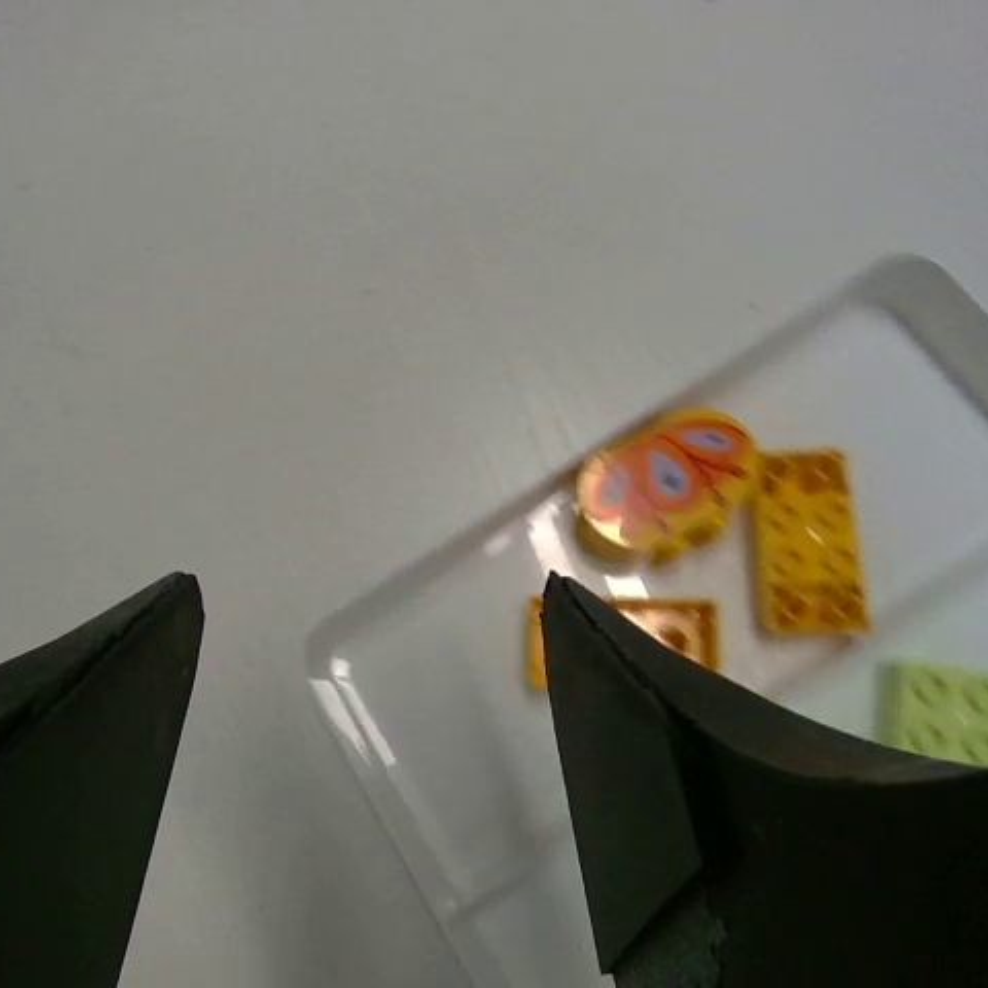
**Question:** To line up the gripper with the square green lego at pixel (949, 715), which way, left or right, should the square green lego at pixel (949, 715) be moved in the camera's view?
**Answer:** Left.

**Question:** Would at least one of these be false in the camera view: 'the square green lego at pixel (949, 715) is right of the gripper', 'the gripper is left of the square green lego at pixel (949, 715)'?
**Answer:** No.

